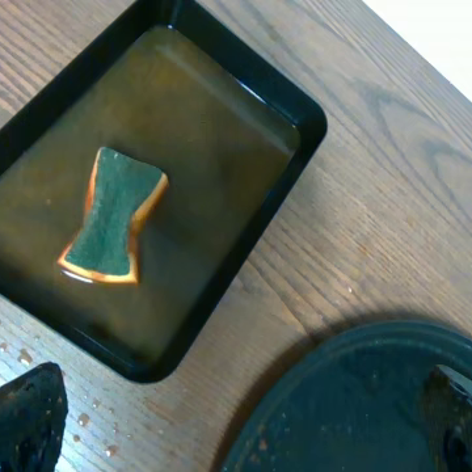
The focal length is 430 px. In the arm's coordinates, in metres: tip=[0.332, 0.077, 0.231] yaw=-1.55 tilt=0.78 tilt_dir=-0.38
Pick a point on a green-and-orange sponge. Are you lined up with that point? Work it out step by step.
Green-and-orange sponge: pixel (116, 216)
Going straight down, the gripper lands at: (127, 356)
Offset right in the picture ≈ -0.018 m
Offset up in the picture ≈ 0.096 m
Picture right, in the arm's axes = (cos(yaw), sin(yaw)) = (cos(-1.55), sin(-1.55)) = (0.021, -1.000)
Picture up, in the arm's axes = (-sin(yaw), cos(yaw)) = (1.000, 0.021)
Move = offset right × picture right + offset up × picture up = -0.018 × (0.021, -1.000) + 0.096 × (1.000, 0.021) = (0.096, 0.020) m
New position = tip + move = (0.332, 0.077) + (0.096, 0.020) = (0.428, 0.097) m
Distance to move = √(0.096² + 0.020²) = 0.098 m
Lined up (within 0.02 m)? 0.098 ≥ 0.02, so no
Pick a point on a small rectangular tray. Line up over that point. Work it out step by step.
Small rectangular tray: pixel (253, 79)
Going straight down, the gripper lands at: (127, 356)
Offset right in the picture ≈ 0.090 m
Offset up in the picture ≈ 0.237 m
Picture right, in the arm's axes = (cos(yaw), sin(yaw)) = (cos(-1.55), sin(-1.55)) = (0.021, -1.000)
Picture up, in the arm's axes = (-sin(yaw), cos(yaw)) = (1.000, 0.021)
Move = offset right × picture right + offset up × picture up = 0.090 × (0.021, -1.000) + 0.237 × (1.000, 0.021) = (0.239, -0.085) m
New position = tip + move = (0.332, 0.077) + (0.239, -0.085) = (0.571, -0.008) m
Distance to move = √(0.239² + (-0.085)²) = 0.254 m
Lined up before moving (within 0.02 m)? 0.254 ≥ 0.02, so no
